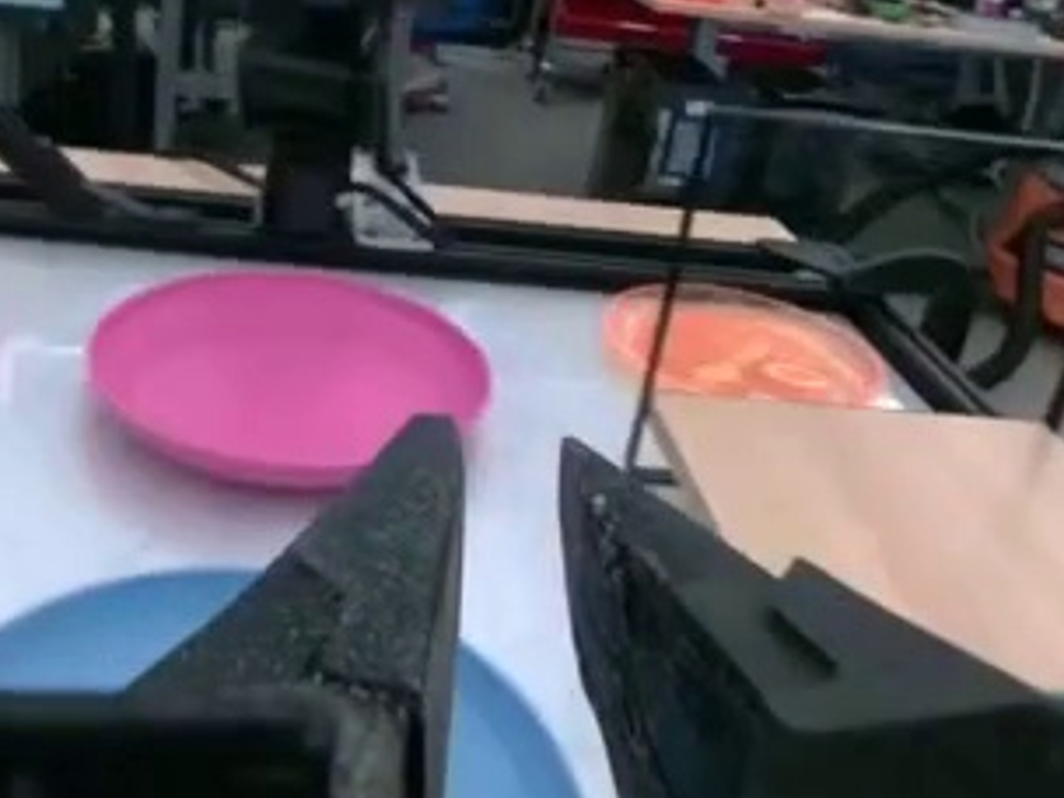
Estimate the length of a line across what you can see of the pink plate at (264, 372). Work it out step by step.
Physical size ≈ 18.6 cm
Opposite edges: (92, 381), (488, 381)
Size in the image = 488 − 92 = 396 px
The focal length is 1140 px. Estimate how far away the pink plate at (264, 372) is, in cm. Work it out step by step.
Distance = focal length × physical size / size in the image = 1140 × 18.6 / 396 = 53.5 cm
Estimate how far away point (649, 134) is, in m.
2.89
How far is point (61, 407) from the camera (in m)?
0.51
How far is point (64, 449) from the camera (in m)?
0.48
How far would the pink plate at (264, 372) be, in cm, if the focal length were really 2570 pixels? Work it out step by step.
Distance = focal length × physical size / size in the image = 2570 × 18.6 / 396 = 120.7 cm
